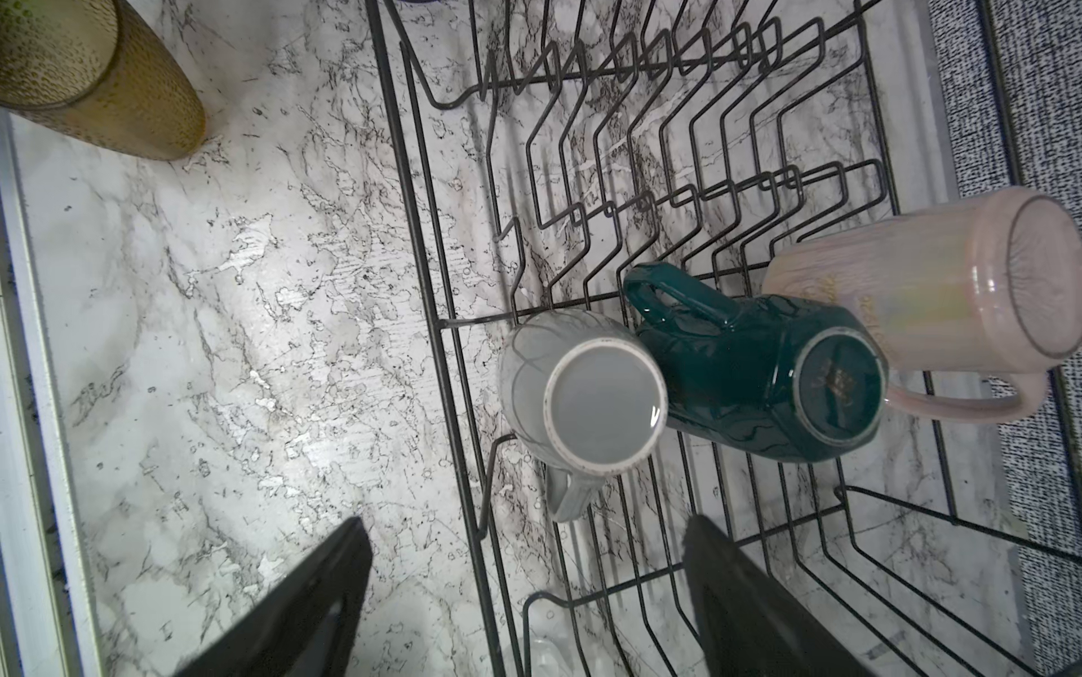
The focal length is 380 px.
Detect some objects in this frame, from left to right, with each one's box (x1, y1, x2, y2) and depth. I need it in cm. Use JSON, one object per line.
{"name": "black wire dish rack", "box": [366, 0, 1082, 675], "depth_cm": 29.0}
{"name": "gray mug", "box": [499, 309, 668, 522], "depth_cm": 15.1}
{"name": "dark green mug", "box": [624, 262, 887, 462], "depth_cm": 15.8}

